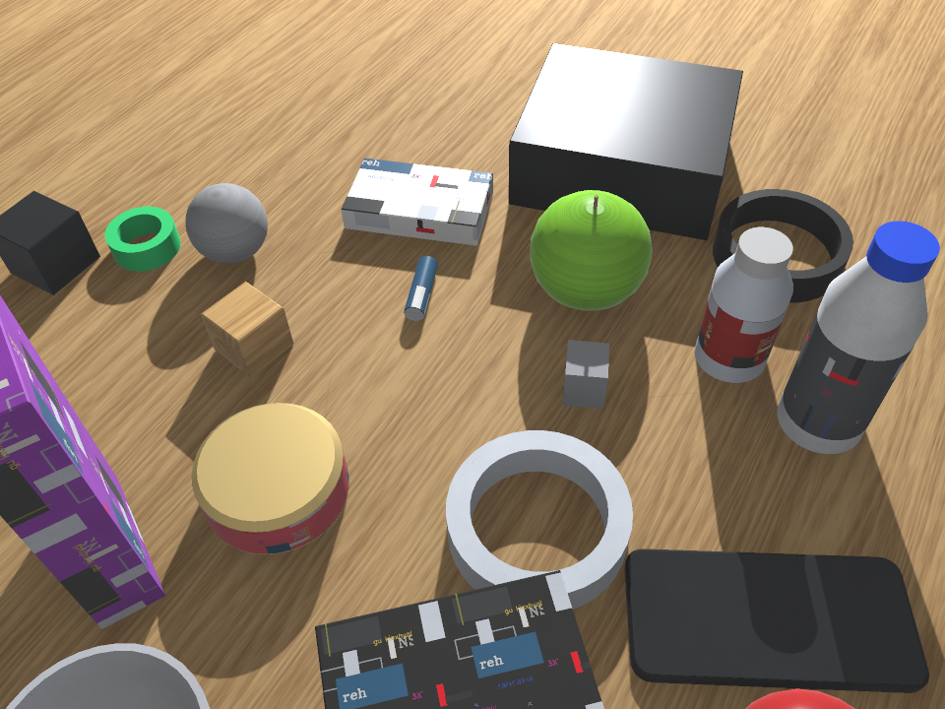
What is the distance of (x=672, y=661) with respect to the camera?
443 millimetres

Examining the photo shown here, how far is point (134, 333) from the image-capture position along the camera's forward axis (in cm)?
60.1

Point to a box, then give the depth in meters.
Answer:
(418, 201), 0.650 meters

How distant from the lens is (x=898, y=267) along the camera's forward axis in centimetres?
42.3

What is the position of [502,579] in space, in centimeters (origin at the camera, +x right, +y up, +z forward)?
(1.6, -11.7, 45.6)

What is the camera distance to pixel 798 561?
1.560ft

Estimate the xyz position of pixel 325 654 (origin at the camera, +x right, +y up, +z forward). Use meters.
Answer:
(-0.063, -0.129, 0.376)

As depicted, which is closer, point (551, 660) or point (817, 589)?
point (551, 660)

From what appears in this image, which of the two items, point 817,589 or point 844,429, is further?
point 844,429

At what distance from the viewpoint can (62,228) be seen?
0.609m

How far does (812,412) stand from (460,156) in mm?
352

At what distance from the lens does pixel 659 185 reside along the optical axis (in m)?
0.620

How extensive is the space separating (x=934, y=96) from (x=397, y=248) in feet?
1.591

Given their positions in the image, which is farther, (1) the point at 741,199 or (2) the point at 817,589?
(1) the point at 741,199

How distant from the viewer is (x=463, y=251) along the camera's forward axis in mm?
645

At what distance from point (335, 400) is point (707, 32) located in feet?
1.715

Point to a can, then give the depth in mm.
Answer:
[271, 478], 485 mm

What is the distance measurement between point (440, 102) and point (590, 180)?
19.3cm

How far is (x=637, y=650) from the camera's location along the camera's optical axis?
44.7cm
